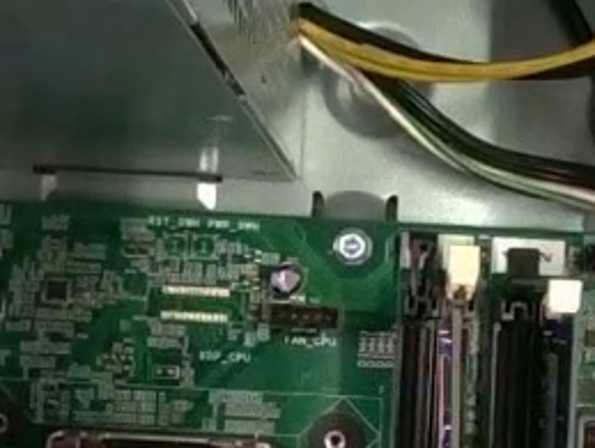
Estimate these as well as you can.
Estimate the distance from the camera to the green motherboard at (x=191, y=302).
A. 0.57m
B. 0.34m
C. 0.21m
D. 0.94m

C

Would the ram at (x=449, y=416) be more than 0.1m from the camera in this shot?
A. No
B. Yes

B

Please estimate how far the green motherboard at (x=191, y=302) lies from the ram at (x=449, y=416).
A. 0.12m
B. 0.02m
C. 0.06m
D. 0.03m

C

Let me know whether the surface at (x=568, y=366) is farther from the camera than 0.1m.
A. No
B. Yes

B

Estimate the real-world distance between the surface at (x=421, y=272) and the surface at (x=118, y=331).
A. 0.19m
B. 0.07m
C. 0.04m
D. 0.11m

B

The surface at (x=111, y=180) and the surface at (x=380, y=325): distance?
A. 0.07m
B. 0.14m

A

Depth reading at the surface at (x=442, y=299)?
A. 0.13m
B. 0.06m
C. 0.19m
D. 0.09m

C

